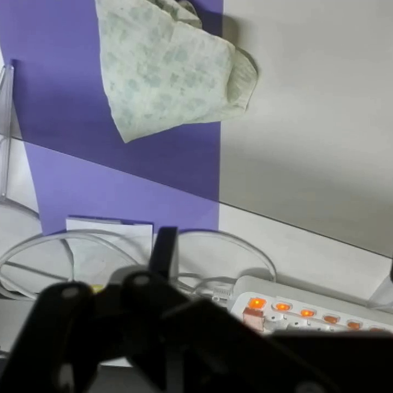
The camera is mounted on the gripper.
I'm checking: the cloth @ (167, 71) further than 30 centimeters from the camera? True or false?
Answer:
True.
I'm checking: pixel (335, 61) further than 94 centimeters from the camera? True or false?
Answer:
False.
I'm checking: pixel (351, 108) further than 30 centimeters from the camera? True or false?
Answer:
True.
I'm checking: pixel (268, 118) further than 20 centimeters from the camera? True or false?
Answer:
True.
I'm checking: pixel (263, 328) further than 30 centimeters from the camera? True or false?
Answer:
True.
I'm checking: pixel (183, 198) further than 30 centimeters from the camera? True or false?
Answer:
True.
